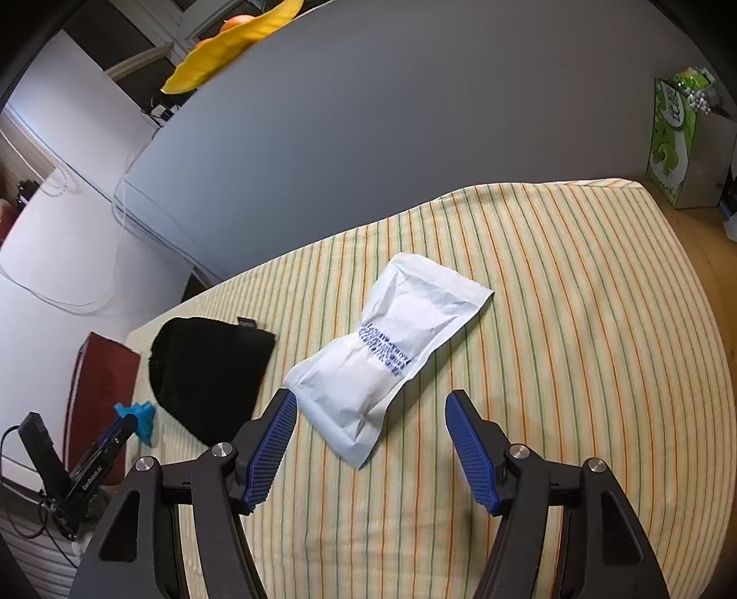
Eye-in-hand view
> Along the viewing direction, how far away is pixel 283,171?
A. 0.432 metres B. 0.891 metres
A.
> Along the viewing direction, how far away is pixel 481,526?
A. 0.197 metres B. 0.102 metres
B.
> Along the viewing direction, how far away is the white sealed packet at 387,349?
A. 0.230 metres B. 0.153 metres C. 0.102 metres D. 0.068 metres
B.
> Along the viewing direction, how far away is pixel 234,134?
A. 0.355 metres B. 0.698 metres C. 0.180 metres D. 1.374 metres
A.
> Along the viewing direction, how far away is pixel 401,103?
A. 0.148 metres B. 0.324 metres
B.
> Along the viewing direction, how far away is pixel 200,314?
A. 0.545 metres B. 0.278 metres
B.
